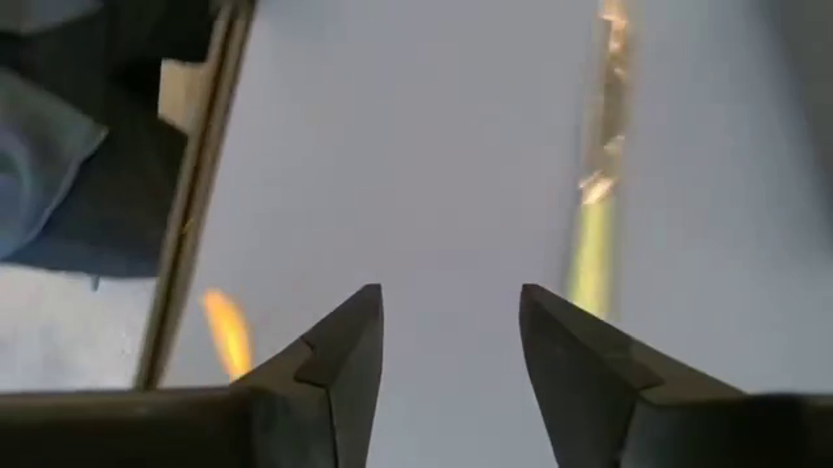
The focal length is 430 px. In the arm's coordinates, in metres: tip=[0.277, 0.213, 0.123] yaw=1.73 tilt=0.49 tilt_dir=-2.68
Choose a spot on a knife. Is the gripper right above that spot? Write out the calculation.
Knife: at (592, 247)
Going straight down, the gripper lands at: (470, 293)
Error right in the image ≈ 0.064 m
Error up in the image ≈ 0.024 m
Image right, in the arm's axes = (cos(yaw), sin(yaw)) = (cos(1.73), sin(1.73)) = (-0.159, 0.987)
Image up, in the arm's axes = (-sin(yaw), cos(yaw)) = (-0.987, -0.159)
Move = error right × image right + error up × image up = 0.064 × (-0.159, 0.987) + 0.024 × (-0.987, -0.159) = (-0.034, 0.059) m
New position = tip + move = (0.277, 0.213) + (-0.034, 0.059) = (0.243, 0.272) m
Distance to move = √((-0.034)² + 0.059²) = 0.068 m
Lined up (within 0.02 m)? 0.068 ≥ 0.02, so no
